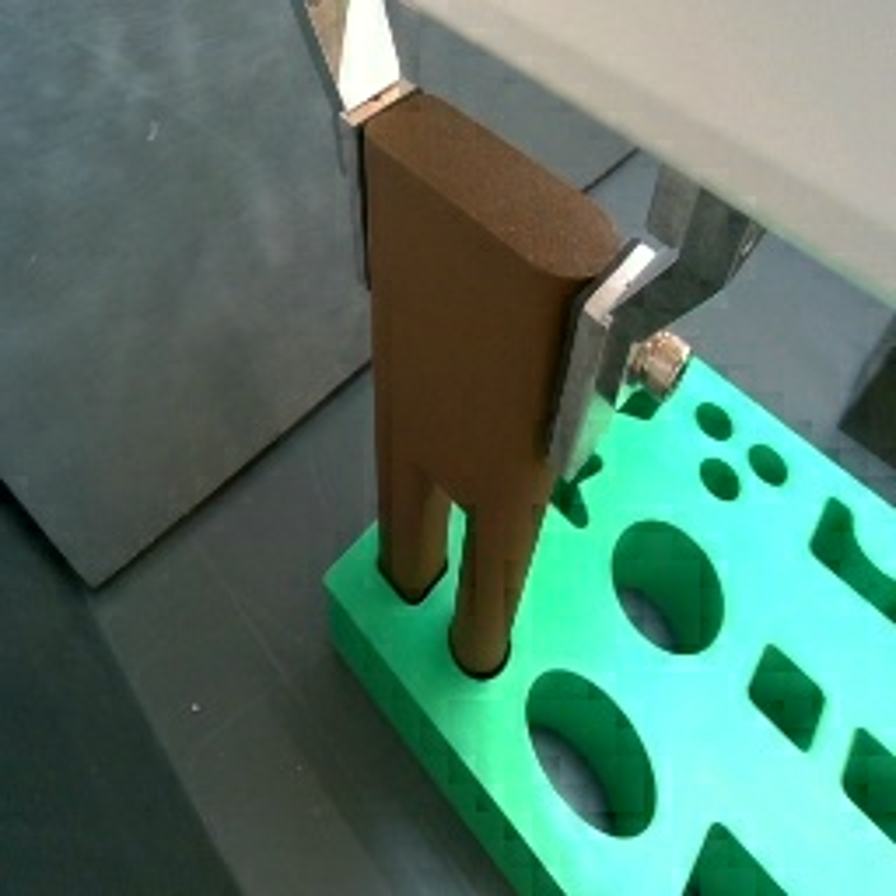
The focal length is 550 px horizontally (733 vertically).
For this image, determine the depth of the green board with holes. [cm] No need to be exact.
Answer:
23cm, roughly.
